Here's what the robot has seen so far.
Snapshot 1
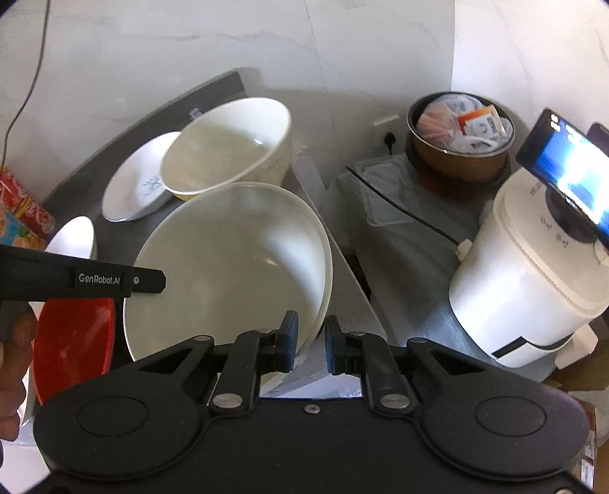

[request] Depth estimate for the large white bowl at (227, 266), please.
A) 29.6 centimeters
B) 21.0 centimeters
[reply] B
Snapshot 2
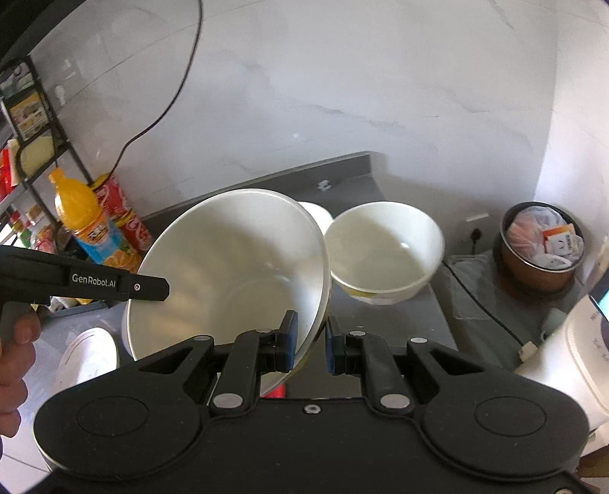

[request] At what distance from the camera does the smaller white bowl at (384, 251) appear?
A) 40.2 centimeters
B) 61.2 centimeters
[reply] A
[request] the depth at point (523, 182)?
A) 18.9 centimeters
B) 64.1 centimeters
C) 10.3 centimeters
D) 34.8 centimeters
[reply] B
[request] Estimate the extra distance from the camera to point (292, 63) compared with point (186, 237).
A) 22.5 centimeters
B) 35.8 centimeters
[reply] A
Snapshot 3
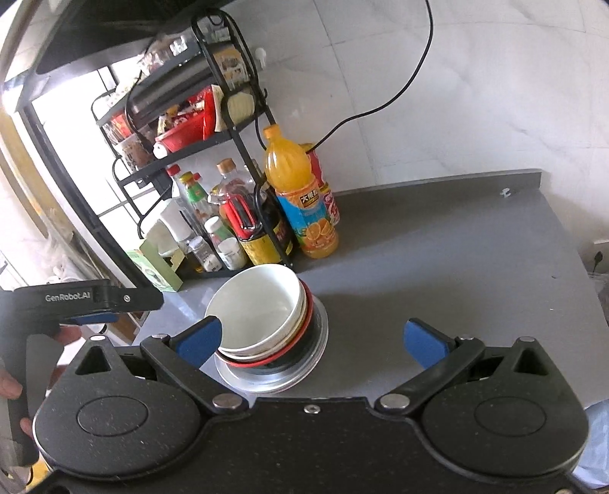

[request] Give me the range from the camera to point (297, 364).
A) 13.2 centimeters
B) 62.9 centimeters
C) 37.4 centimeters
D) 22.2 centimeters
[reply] C
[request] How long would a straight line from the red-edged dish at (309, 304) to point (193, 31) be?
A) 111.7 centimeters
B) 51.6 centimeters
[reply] B
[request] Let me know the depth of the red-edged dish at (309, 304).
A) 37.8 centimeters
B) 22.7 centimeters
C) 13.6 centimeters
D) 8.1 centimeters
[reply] A
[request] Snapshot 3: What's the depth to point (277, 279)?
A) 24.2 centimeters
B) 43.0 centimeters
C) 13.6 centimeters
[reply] B
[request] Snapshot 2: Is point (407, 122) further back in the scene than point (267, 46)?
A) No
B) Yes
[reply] B
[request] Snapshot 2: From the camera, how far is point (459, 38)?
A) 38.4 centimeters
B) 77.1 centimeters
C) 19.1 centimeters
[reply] A
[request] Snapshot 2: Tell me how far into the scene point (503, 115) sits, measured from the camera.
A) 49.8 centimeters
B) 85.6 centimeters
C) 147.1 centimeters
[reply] A
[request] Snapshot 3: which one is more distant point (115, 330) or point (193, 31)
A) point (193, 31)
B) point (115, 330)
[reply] B
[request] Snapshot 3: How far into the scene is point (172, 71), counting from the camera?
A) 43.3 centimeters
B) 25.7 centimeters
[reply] A
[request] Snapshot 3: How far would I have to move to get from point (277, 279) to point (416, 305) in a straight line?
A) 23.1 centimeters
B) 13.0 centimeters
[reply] A
